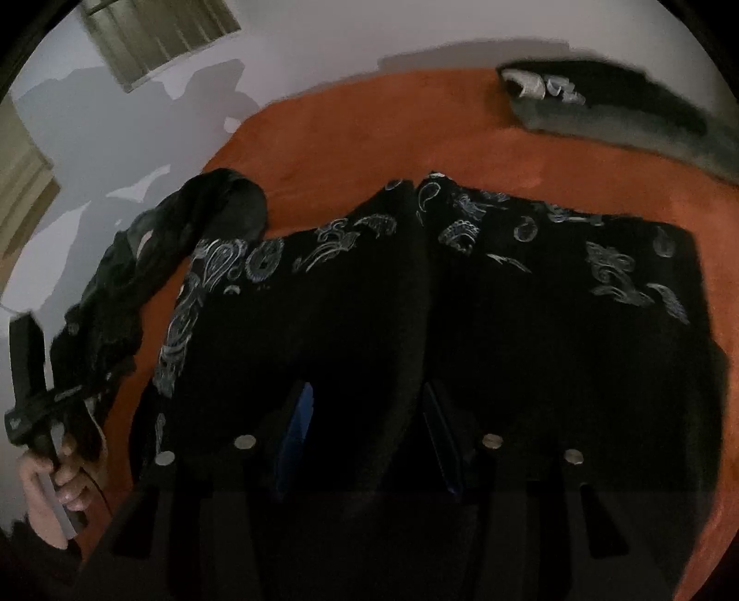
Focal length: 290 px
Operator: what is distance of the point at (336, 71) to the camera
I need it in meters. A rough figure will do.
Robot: Around 0.70 m.
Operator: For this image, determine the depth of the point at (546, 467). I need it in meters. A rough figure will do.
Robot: Around 0.06 m.
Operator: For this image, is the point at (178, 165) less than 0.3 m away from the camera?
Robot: No.
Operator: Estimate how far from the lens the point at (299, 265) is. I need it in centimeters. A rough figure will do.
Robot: Around 25 cm.
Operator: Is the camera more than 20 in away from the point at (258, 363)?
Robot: No.
